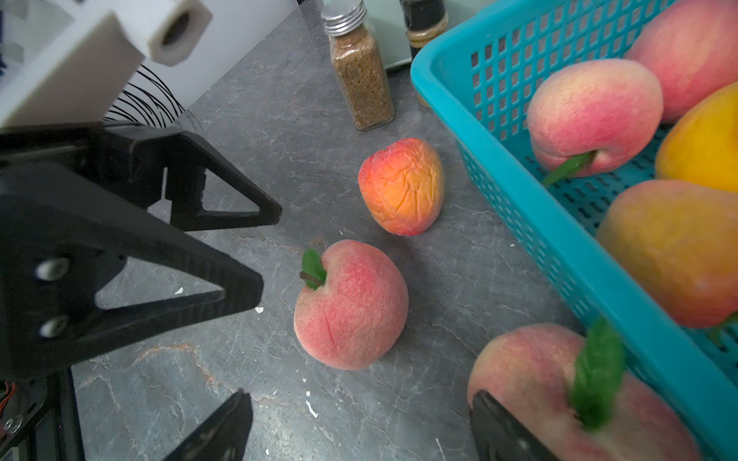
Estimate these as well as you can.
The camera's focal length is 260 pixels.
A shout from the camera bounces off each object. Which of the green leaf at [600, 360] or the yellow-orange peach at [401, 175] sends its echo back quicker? the green leaf
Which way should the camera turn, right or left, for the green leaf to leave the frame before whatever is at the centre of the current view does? left
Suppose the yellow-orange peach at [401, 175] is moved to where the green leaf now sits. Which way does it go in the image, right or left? right
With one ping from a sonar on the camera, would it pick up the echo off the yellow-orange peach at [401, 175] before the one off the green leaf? no
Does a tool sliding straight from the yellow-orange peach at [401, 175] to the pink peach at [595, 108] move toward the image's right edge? yes
